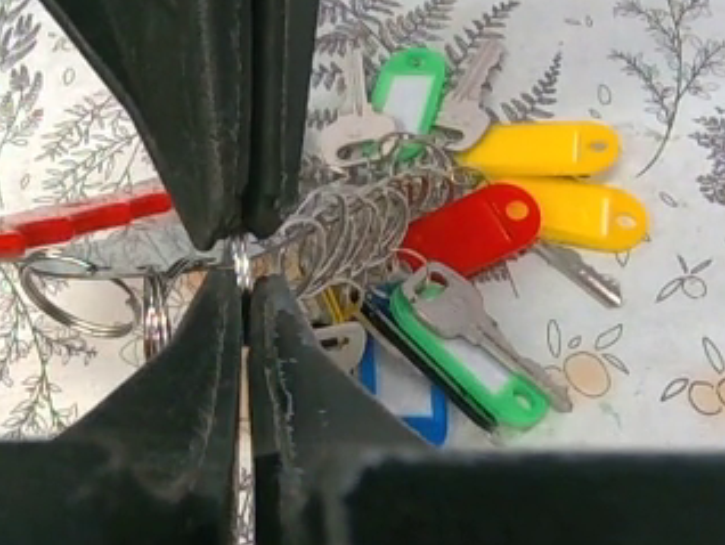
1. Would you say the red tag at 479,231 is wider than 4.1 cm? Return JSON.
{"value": false}
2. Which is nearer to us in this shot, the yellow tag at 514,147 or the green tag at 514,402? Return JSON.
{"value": "green tag"}
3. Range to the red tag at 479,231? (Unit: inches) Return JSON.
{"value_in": 9.6}
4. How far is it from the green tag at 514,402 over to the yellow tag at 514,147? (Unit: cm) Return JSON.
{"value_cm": 8.4}
